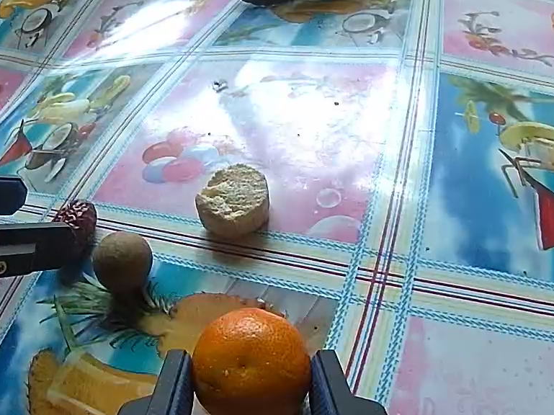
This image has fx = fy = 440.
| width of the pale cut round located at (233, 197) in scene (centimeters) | 2.8 |
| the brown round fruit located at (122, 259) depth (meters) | 0.155 |
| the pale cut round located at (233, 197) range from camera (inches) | 6.5 |
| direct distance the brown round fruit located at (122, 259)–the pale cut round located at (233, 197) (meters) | 0.047 |
